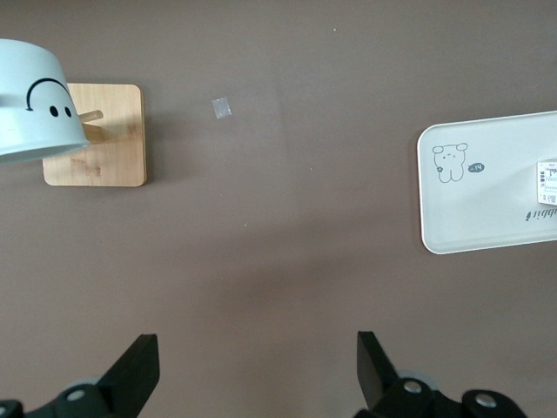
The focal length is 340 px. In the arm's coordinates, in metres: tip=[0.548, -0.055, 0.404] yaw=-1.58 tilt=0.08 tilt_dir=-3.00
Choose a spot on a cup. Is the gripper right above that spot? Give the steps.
Cup: at (30, 101)
Where the gripper would land: (272, 208)
Error right in the picture ≈ -0.190 m
Error up in the picture ≈ 0.137 m
Picture right, in the arm's axes = (cos(yaw), sin(yaw)) = (cos(-1.58), sin(-1.58)) = (-0.009, -1.000)
Picture up, in the arm's axes = (-sin(yaw), cos(yaw)) = (1.000, -0.009)
Move = error right * picture right + error up * picture up = -0.190 * (-0.009, -1.000) + 0.137 * (1.000, -0.009) = (0.139, 0.189) m
Goal = tip + move = (0.548, -0.055) + (0.139, 0.189) = (0.687, 0.134) m
Distance to move = sqrt(0.139^2 + 0.189^2) = 0.235 m
Lined up (within 0.02 m)? 0.235 >= 0.02, so no
